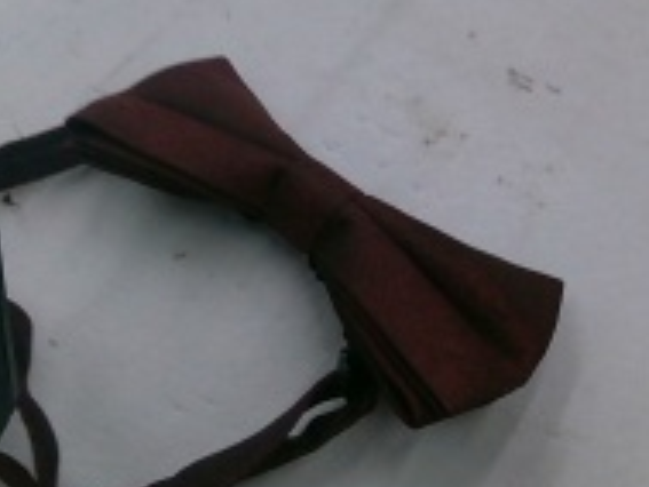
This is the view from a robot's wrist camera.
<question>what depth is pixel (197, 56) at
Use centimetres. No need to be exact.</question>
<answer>22 centimetres.</answer>
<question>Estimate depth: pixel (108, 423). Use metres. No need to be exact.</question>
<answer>0.17 metres.</answer>
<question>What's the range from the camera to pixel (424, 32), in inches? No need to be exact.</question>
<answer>9 inches.</answer>
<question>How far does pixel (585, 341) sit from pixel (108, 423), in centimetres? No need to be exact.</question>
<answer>11 centimetres.</answer>
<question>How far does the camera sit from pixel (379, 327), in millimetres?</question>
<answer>160 millimetres.</answer>
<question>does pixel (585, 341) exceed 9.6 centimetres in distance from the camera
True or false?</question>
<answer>True.</answer>
